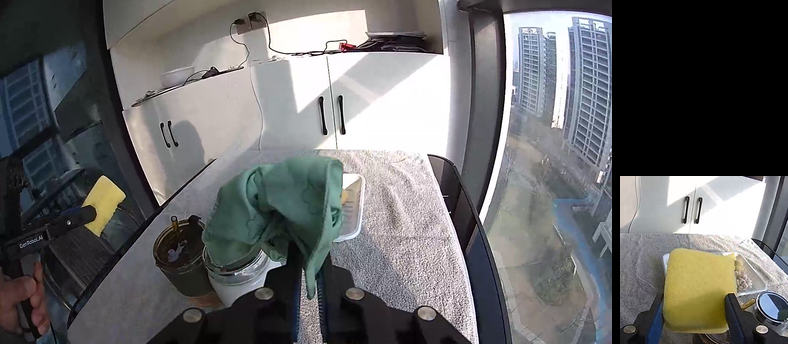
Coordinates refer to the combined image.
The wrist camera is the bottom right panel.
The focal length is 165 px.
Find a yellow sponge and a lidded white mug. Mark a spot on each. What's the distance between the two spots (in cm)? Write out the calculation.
Yellow sponge: pixel (698, 288), depth: about 12.0 cm
Lidded white mug: pixel (775, 312), depth: about 23.7 cm
Offset across the image: about 14.8 cm
Depth offset = 23.7 - 12.0 = 11.7 cm
Total distance = sqrt(offset across the image^2 + depth offset^2) = sqrt(14.8^2 + 11.7^2) = 18.9 cm
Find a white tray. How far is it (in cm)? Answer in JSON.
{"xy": [754, 279], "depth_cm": 47.8}
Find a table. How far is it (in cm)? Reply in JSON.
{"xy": [621, 272], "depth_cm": 43.8}
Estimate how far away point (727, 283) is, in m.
0.127
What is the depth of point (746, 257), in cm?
62.1
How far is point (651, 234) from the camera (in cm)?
66.5
